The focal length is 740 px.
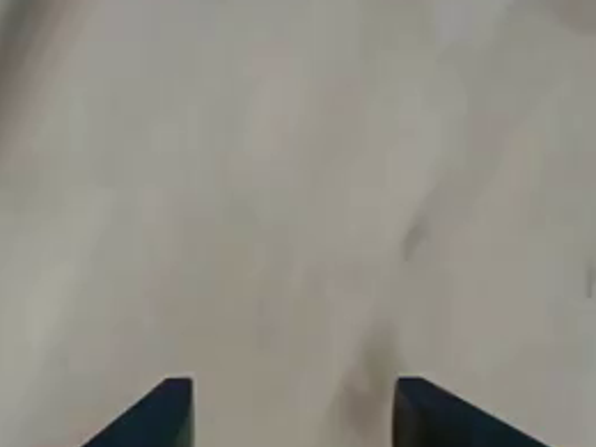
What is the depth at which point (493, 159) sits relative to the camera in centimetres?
38.1

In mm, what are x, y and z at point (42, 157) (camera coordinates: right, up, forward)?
(-130, 34, 369)

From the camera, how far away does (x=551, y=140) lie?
0.383m

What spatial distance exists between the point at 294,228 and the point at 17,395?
16.5cm

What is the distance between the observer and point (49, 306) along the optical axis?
0.365 metres

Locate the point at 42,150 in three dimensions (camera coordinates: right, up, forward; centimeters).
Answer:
(-13.0, 3.7, 36.9)

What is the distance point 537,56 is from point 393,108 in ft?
0.246

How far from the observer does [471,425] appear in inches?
3.49

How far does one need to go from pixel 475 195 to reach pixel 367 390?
4.35 inches

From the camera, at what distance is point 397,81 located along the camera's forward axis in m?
0.380

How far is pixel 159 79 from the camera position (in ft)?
1.226

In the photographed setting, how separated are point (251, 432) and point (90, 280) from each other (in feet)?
0.366

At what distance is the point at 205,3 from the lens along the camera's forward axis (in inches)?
14.84

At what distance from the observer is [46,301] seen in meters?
0.365

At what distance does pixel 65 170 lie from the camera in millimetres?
369

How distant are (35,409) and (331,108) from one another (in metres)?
0.213

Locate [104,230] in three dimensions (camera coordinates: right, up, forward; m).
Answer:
(-0.099, -0.004, 0.369)
